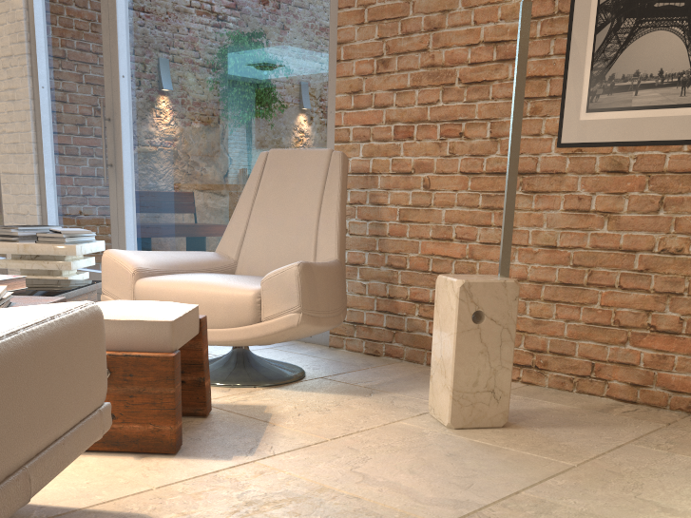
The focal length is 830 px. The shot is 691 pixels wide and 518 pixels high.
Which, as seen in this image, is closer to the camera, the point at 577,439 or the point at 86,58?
the point at 577,439

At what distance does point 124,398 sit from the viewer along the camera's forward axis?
244 centimetres

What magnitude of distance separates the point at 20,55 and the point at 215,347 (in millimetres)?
3208

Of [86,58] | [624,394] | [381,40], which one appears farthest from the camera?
[86,58]

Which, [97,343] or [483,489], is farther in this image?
[483,489]

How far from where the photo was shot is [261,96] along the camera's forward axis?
4839 mm

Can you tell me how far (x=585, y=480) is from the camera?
7.67 ft

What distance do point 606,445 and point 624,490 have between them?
1.53 ft

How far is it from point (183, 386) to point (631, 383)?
1.78 metres

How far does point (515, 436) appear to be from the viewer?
279 cm

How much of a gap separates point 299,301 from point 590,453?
120cm

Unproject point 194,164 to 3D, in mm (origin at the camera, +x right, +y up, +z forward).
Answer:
(-920, 555, 5258)

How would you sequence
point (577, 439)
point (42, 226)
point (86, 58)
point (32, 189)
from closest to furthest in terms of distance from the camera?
point (577, 439), point (42, 226), point (86, 58), point (32, 189)

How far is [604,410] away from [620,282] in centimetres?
51

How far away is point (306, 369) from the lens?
3.84 m

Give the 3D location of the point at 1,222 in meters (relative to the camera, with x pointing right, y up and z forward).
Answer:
(-2.82, 0.29, 6.96)

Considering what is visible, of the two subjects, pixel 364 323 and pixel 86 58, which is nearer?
pixel 364 323

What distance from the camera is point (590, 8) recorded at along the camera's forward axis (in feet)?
11.3

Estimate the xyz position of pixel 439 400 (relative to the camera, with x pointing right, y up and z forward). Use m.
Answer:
(0.34, -0.50, 2.94)

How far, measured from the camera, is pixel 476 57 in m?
3.80

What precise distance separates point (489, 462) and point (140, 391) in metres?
1.08

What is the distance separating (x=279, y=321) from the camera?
3188mm

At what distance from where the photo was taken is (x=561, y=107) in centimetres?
351
